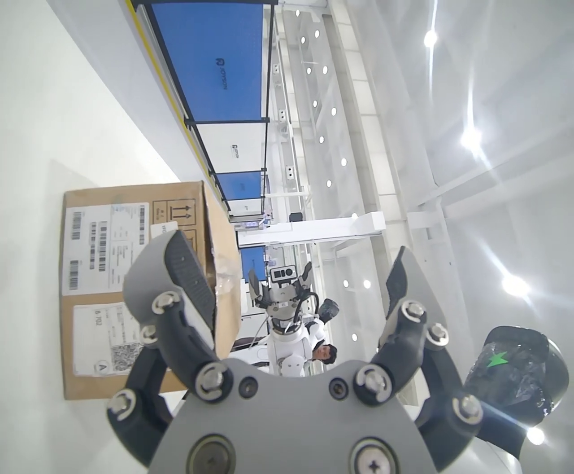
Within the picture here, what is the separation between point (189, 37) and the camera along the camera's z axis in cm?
185.6

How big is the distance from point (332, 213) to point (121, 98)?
7157 mm

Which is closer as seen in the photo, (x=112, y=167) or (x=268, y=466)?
(x=268, y=466)

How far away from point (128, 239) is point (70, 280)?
0.240ft

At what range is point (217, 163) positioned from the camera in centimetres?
388.4

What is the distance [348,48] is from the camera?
698.3 centimetres

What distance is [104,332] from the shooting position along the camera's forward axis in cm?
21.5

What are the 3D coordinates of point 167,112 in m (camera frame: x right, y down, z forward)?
(-1.344, -1.327, 2.218)

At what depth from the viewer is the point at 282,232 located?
6.755 m

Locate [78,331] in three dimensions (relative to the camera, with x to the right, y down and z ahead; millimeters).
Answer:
(-228, 100, 211)

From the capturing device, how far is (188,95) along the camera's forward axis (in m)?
2.459

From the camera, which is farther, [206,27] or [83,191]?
[206,27]

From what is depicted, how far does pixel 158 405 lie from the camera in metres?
0.065

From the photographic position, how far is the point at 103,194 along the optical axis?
238 millimetres

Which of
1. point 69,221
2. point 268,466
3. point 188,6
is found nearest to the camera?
point 268,466

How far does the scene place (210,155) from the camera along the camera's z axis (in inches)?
142.98

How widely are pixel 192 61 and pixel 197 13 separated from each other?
1.535 ft

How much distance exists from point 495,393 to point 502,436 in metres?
0.081

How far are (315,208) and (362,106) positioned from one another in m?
3.717

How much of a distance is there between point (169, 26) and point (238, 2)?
2.148 ft

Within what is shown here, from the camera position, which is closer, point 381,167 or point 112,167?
point 112,167

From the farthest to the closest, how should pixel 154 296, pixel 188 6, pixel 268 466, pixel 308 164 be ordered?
pixel 308 164
pixel 188 6
pixel 154 296
pixel 268 466

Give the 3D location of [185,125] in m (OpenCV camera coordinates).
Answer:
(-1.468, -1.522, 2.855)
